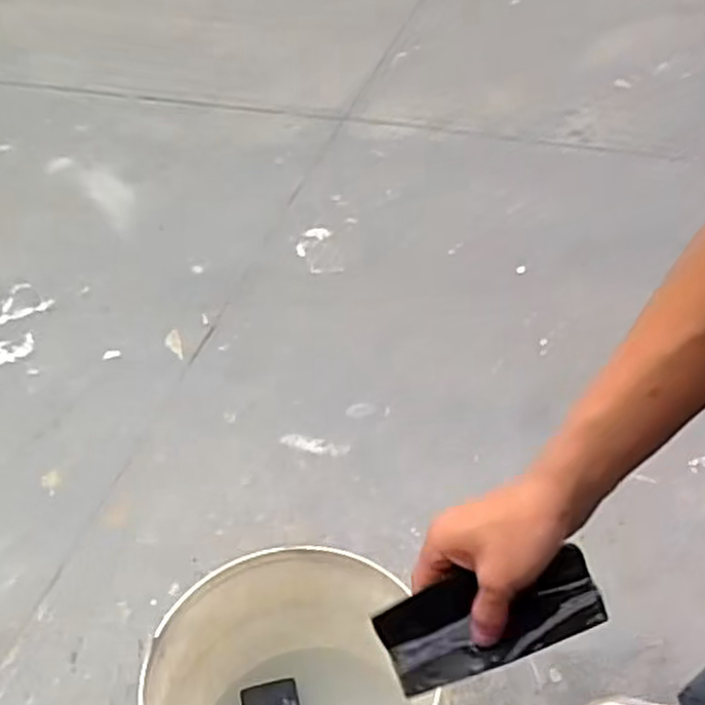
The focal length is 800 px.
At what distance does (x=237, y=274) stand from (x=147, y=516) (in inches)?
26.81

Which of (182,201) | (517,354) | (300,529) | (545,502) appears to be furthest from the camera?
(182,201)

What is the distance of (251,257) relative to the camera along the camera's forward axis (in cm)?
191.9

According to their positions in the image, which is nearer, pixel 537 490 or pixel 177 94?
pixel 537 490

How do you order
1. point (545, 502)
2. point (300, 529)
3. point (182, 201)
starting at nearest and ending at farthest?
1. point (545, 502)
2. point (300, 529)
3. point (182, 201)

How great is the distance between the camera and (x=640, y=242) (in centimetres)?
184.6

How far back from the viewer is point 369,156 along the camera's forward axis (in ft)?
7.43

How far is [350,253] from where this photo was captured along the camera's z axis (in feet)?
6.42

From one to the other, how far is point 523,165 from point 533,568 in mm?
1903

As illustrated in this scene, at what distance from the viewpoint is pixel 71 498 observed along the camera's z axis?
4.691ft

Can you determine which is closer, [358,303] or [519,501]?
[519,501]

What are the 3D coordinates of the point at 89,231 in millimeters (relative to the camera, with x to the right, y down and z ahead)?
(-626, -275, 2056)

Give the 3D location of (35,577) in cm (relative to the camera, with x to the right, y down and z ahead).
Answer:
(-51.8, 37.0, 130.3)

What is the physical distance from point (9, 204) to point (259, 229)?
24.99 inches

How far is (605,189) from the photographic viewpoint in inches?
81.04

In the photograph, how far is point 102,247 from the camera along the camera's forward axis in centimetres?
200.5

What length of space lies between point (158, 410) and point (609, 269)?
3.325 feet

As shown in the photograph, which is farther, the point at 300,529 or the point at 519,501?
the point at 300,529

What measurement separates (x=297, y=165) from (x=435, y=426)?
3.125 feet

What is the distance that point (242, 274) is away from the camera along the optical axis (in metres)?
1.89

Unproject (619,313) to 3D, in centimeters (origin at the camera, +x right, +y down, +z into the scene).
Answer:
(55.5, -7.5, 167.7)

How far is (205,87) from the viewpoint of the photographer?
2767 millimetres

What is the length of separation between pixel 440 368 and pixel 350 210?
576mm
